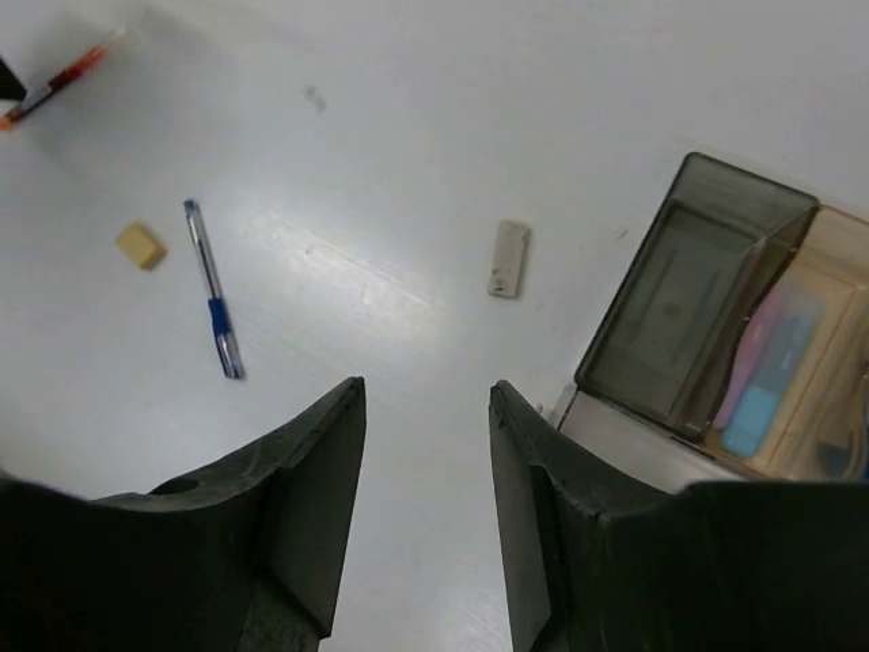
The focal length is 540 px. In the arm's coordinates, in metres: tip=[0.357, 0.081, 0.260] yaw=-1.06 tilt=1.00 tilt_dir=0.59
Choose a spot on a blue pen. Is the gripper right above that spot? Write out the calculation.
Blue pen: at (227, 347)
Where the gripper would land: (478, 391)
Offset right in the picture ≈ -0.192 m
Offset up in the picture ≈ 0.032 m
Picture right, in the arm's axes = (cos(yaw), sin(yaw)) = (cos(-1.06), sin(-1.06)) = (0.489, -0.872)
Picture up, in the arm's axes = (-sin(yaw), cos(yaw)) = (0.872, 0.489)
Move = offset right · picture right + offset up · picture up = -0.192 · (0.489, -0.872) + 0.032 · (0.872, 0.489) = (-0.066, 0.183) m
Goal = tip + move = (0.357, 0.081) + (-0.066, 0.183) = (0.291, 0.264) m
Distance to move = √((-0.066)² + 0.183²) = 0.195 m
Lined up (within 0.02 m)? 0.195 ≥ 0.02, so no
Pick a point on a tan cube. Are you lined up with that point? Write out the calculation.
Tan cube: at (137, 243)
Where the gripper would land: (478, 391)
Offset right in the picture ≈ -0.268 m
Offset up in the picture ≈ 0.112 m
Picture right, in the arm's axes = (cos(yaw), sin(yaw)) = (cos(-1.06), sin(-1.06)) = (0.489, -0.872)
Picture up, in the arm's axes = (-sin(yaw), cos(yaw)) = (0.872, 0.489)
Move = offset right · picture right + offset up · picture up = -0.268 · (0.489, -0.872) + 0.112 · (0.872, 0.489) = (-0.033, 0.288) m
Goal = tip + move = (0.357, 0.081) + (-0.033, 0.288) = (0.324, 0.369) m
Distance to move = √((-0.033)² + 0.288²) = 0.290 m
Lined up (within 0.02 m)? 0.290 ≥ 0.02, so no
